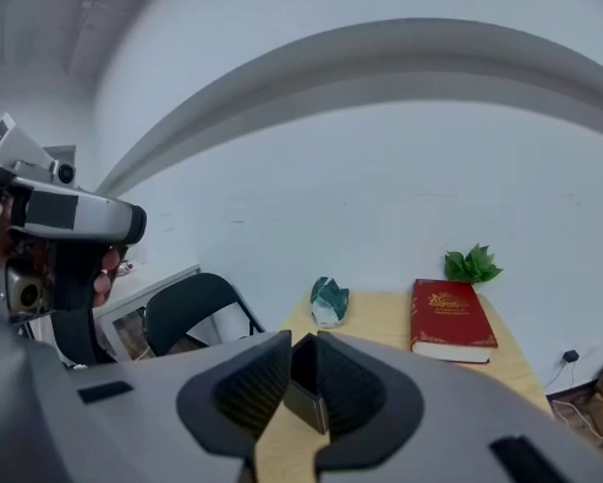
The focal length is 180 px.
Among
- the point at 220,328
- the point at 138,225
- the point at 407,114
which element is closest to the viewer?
the point at 138,225

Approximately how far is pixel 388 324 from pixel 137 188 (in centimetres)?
178.8

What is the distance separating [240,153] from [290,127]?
0.236m

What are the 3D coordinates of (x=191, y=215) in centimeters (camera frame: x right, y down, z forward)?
(-59.2, -13.9, 90.7)

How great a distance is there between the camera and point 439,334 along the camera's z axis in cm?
30.5

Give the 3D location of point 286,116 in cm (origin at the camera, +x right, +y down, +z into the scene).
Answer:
(-5.1, -43.4, 57.0)

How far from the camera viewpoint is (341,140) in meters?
0.525

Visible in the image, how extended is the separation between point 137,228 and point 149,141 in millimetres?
1165

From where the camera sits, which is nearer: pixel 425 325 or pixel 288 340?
pixel 288 340

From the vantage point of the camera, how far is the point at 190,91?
514 millimetres

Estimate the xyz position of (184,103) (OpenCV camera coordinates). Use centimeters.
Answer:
(-45.5, -53.6, 54.7)

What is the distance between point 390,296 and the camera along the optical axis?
0.557 m

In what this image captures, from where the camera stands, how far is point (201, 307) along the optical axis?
706 millimetres

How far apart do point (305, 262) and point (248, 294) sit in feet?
1.216

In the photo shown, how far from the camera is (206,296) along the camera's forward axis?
746 mm

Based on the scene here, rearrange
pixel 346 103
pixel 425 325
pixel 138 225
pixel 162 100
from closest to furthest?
pixel 138 225
pixel 425 325
pixel 346 103
pixel 162 100

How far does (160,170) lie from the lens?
949mm

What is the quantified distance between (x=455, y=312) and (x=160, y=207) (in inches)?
59.56

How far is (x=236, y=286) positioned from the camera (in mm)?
894

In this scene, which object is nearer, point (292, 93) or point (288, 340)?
point (288, 340)

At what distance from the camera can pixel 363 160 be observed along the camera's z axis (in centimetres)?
51.9

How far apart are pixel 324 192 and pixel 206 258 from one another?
0.734 meters

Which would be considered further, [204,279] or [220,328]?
[220,328]
